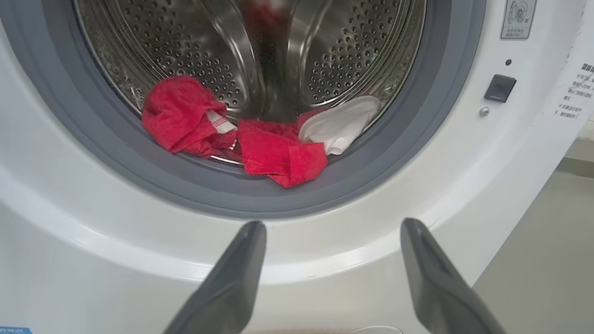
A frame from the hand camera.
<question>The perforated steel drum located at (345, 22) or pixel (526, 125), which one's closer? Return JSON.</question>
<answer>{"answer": "pixel (526, 125)"}</answer>
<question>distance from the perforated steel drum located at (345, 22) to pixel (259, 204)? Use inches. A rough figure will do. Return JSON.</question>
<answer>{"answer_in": 14}</answer>
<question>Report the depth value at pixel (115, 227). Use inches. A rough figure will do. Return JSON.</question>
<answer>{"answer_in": 14}</answer>
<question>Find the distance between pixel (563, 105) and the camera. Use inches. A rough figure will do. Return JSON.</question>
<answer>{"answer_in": 11}</answer>
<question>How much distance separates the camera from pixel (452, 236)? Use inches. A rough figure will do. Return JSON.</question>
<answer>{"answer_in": 15}</answer>
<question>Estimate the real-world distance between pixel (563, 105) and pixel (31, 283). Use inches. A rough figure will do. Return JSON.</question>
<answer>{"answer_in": 21}</answer>
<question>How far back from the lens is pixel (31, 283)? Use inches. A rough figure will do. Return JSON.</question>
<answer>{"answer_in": 14}</answer>
